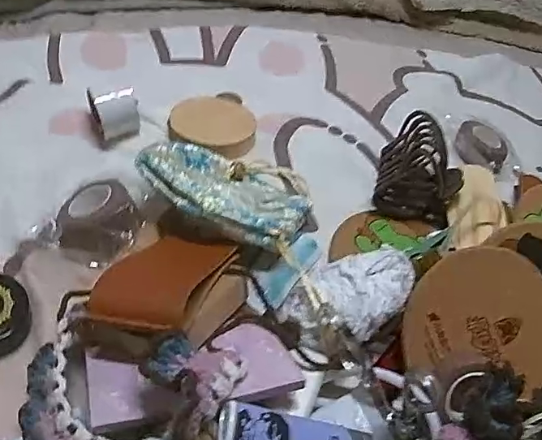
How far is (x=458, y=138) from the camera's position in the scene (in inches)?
17.05

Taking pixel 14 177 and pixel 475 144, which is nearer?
pixel 14 177

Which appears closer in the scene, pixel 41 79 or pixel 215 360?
pixel 215 360

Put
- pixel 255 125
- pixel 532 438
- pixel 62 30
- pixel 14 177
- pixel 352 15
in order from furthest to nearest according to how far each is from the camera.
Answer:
pixel 352 15, pixel 62 30, pixel 255 125, pixel 14 177, pixel 532 438

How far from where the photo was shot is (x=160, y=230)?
0.300m

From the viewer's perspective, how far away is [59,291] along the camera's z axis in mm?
273

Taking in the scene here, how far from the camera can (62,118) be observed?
37.8 cm

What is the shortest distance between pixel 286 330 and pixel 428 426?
0.286 ft

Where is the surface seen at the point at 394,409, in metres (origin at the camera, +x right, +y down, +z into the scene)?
(0.066, 0.093, 0.236)

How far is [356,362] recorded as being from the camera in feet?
0.800

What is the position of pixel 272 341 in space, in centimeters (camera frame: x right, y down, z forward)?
(0.1, 5.9, 23.9)

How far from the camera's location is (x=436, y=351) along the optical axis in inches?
10.00

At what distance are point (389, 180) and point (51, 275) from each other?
0.232 metres

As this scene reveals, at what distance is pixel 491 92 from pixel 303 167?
315 millimetres

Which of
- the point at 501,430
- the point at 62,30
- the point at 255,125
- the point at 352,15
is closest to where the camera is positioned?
the point at 501,430

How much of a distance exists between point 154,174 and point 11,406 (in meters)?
0.155

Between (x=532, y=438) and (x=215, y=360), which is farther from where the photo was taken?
(x=532, y=438)

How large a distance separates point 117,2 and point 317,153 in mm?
352

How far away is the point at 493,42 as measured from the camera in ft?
2.338

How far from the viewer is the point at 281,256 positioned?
0.278 meters

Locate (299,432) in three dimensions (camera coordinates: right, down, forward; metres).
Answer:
(0.015, 0.089, 0.200)

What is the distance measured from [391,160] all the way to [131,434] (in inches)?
10.72

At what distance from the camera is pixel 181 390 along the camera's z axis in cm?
16.7
